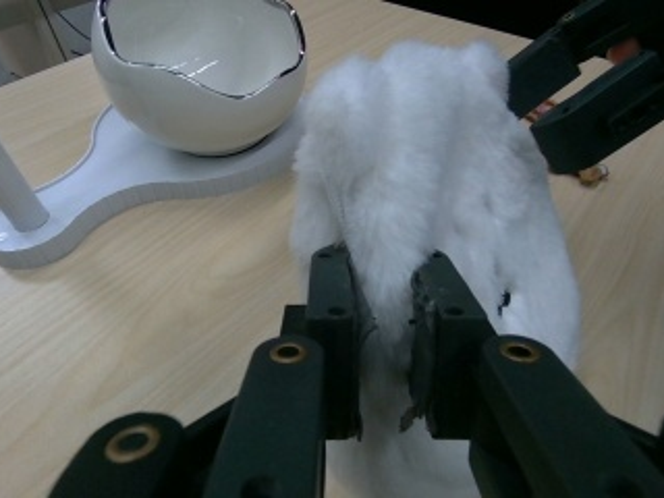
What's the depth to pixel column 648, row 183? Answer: Close to 31.0 centimeters.
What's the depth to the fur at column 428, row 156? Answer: Close to 11.4 centimeters.
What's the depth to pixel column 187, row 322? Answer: Close to 24.0 centimeters.
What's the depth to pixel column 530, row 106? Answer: Close to 19.8 centimeters.
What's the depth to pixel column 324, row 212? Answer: Close to 12.4 centimeters.
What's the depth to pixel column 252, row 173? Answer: Close to 31.1 centimeters.
